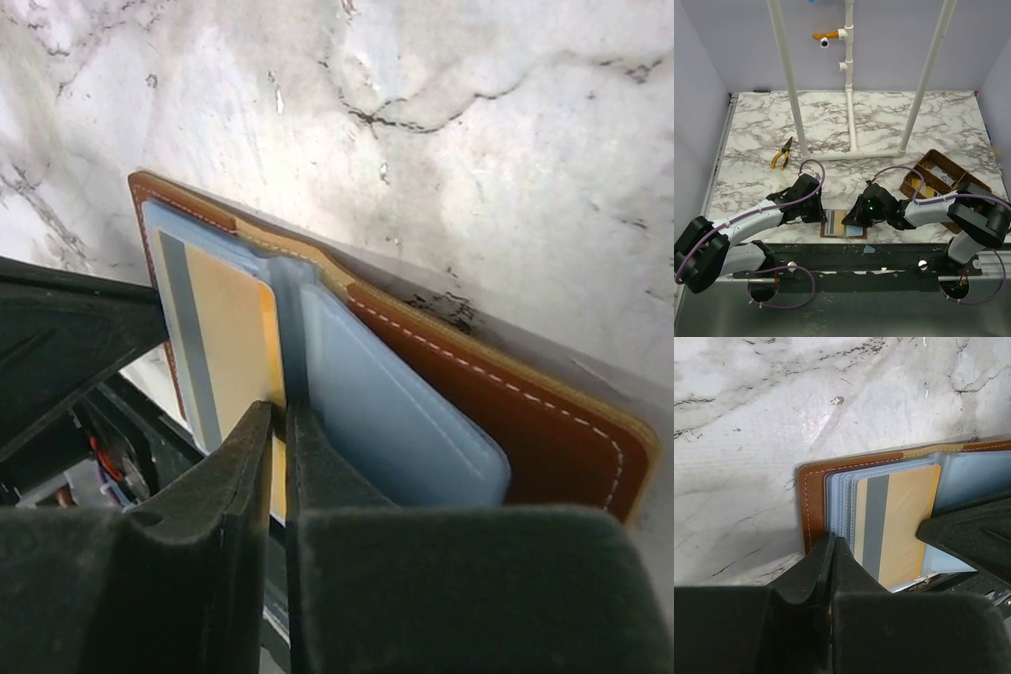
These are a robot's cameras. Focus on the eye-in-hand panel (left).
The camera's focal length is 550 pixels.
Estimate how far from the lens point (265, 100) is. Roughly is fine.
Roughly 11 centimetres.
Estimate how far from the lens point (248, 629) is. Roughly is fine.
Roughly 8 centimetres.
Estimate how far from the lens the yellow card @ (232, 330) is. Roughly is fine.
Roughly 14 centimetres.
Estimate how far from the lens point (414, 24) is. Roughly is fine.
Roughly 8 centimetres.
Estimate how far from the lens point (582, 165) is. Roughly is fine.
Roughly 8 centimetres.
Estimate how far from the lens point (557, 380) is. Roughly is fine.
Roughly 9 centimetres.
